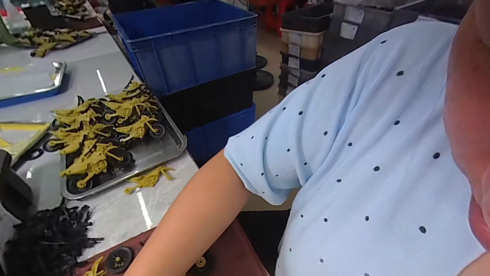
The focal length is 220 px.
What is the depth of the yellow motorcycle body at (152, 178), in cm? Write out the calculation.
Edges: (126, 188), (173, 170)
Actual size ≈ 10.7 cm
Apparent size = √((173 - 126)² + (188 - 170)²) = 50 px
Distance = focal length × actual size / apparent size = 220 × 10.7 / 50 = 47.1 cm
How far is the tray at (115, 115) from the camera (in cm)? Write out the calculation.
Edges: (61, 192), (185, 136)
Actual size ≈ 34.6 cm
Apparent size = √((185 - 61)² + (192 - 136)²) = 136 px
Distance = focal length × actual size / apparent size = 220 × 34.6 / 136 = 56.0 cm
